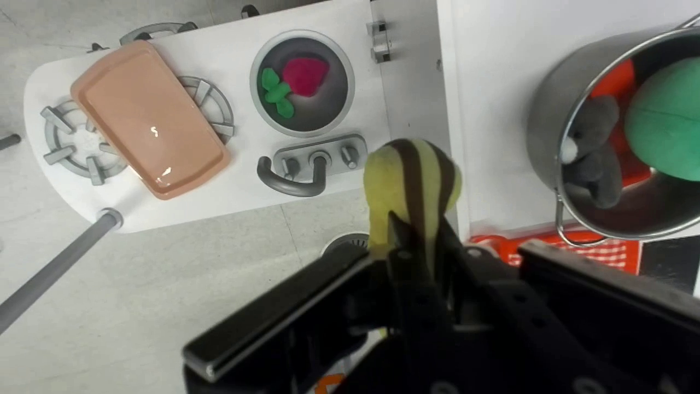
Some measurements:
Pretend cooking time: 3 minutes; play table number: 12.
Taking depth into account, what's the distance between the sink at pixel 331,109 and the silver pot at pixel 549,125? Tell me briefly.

About 46.1 centimeters apart.

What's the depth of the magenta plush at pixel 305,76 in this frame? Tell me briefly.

64.5 centimeters or so.

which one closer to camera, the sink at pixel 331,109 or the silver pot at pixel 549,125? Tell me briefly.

Looks like the silver pot.

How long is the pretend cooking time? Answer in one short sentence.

The pretend cooking time is 3 minutes.

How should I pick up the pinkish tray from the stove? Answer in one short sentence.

Grip it by its raised rim and lift it gently so it doesn't catch on the burners.

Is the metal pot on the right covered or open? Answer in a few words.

Open, with no lid on

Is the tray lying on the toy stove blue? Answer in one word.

No

